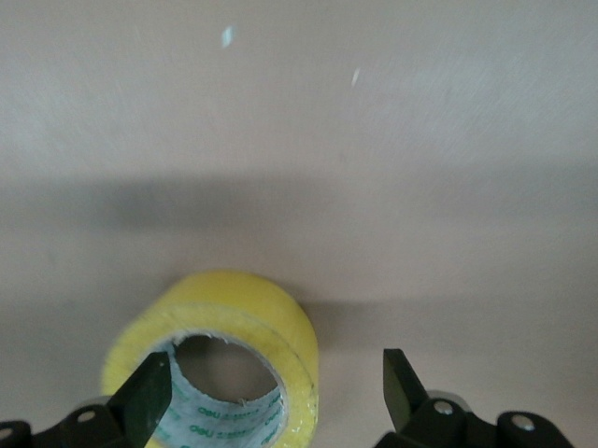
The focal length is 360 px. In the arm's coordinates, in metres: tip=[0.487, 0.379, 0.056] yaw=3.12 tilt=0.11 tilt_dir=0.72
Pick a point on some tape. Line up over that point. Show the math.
Tape: at (235, 307)
Going straight down, the gripper lands at: (277, 355)
Gap right in the picture ≈ -0.019 m
Gap up in the picture ≈ 0.022 m
Picture right, in the arm's axes = (cos(yaw), sin(yaw)) = (cos(3.12), sin(3.12)) = (-1.000, 0.022)
Picture up, in the arm's axes = (-sin(yaw), cos(yaw)) = (-0.022, -1.000)
Move = gap right · picture right + gap up · picture up = -0.019 · (-1.000, 0.022) + 0.022 · (-0.022, -1.000) = (0.019, -0.022) m
Target = tip + move = (0.487, 0.379) + (0.019, -0.022) = (0.506, 0.357) m
Distance to move = √(0.019² + (-0.022)²) = 0.029 m
Lined up already (within 0.02 m)? 0.029 ≥ 0.02, so no
